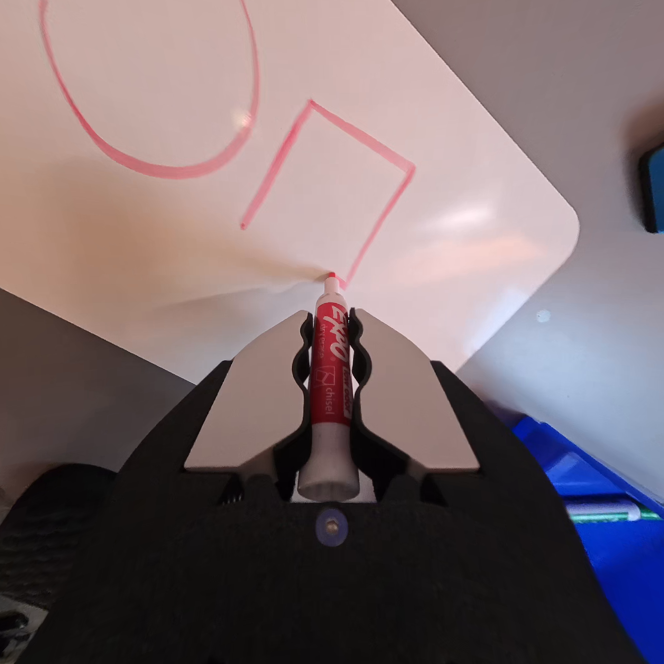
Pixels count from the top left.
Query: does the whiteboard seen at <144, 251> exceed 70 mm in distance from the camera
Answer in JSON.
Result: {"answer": true}
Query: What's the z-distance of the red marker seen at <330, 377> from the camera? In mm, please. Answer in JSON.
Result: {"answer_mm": 103}
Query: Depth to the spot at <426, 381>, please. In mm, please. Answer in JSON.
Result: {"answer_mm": 86}
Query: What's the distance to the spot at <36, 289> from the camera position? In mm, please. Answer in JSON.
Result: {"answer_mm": 163}
